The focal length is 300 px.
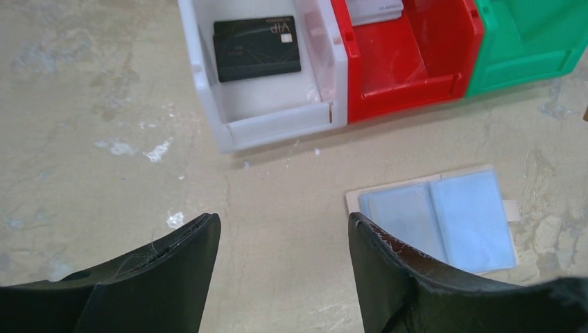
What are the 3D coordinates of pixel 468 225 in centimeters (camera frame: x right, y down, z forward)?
(16.3, 5.4, 28.3)

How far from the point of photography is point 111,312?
0.062 m

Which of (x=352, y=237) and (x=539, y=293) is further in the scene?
(x=352, y=237)

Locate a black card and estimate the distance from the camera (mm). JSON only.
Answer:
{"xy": [256, 47], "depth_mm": 305}

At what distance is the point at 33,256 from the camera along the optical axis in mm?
266

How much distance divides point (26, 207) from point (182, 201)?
0.141m

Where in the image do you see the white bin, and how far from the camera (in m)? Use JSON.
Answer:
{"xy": [277, 121], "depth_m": 0.257}

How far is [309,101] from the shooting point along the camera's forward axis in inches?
12.02

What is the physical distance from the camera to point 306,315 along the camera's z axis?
0.903 feet

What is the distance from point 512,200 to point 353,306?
7.75 inches

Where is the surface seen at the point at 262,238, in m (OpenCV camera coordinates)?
(-0.034, 0.066, 0.283)

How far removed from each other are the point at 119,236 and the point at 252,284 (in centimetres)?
13.1

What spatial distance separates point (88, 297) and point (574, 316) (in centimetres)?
7.4

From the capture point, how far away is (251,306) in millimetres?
273

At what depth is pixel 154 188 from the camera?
28.3 centimetres

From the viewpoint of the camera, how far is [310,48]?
0.300 m

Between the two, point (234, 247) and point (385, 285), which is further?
point (234, 247)

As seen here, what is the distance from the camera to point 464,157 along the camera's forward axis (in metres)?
0.311

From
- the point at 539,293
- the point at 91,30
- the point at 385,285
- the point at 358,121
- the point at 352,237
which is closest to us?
the point at 539,293
